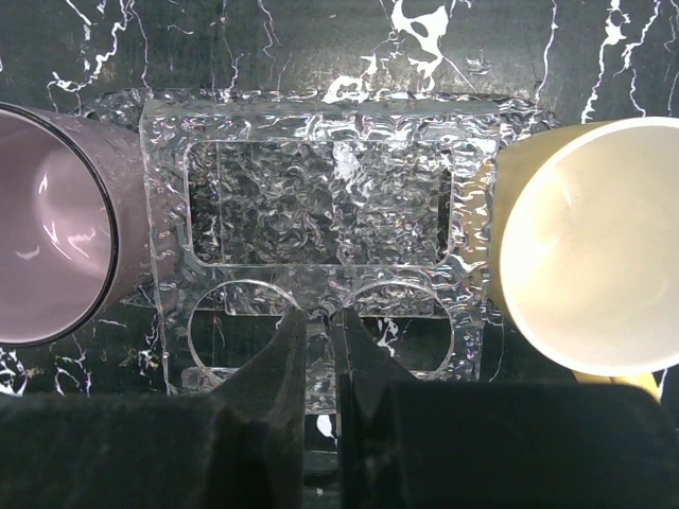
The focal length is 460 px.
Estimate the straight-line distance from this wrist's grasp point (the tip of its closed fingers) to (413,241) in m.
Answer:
0.04

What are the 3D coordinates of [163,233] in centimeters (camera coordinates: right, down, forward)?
(-5.1, -0.6, 13.3)

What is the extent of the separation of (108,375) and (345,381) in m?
0.24

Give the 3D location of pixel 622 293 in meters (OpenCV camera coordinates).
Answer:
(0.108, 0.015, 0.177)

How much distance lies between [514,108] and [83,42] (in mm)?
220

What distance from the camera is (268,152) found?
0.13 meters

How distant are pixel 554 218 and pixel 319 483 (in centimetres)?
20.8

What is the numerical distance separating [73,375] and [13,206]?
0.362 feet

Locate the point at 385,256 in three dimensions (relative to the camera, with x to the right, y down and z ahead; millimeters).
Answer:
(14, 1, 137)

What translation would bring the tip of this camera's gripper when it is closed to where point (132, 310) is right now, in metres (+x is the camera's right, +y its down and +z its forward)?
(-0.109, 0.013, 0.112)

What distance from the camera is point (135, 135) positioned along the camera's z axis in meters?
0.22

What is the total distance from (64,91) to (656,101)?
302 millimetres

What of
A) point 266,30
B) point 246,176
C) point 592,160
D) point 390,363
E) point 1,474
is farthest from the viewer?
point 266,30

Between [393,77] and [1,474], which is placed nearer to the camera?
[1,474]

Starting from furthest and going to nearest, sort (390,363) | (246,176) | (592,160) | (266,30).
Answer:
1. (266,30)
2. (592,160)
3. (246,176)
4. (390,363)

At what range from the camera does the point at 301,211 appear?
0.439 ft

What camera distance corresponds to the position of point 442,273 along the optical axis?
0.14m

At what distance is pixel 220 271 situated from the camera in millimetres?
138

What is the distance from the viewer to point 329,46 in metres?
0.23

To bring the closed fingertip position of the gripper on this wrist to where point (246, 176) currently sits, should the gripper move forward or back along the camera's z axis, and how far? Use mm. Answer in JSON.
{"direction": "back", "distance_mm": 19}

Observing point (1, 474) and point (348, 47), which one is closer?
point (1, 474)

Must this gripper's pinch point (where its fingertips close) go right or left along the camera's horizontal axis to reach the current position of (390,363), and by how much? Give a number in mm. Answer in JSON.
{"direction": "right", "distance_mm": 21}

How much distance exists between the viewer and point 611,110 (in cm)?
23.3

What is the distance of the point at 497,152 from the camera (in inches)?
5.04

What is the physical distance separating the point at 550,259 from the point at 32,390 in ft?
1.01

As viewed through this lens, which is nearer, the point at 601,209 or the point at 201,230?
the point at 201,230

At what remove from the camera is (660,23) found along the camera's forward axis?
0.22 metres
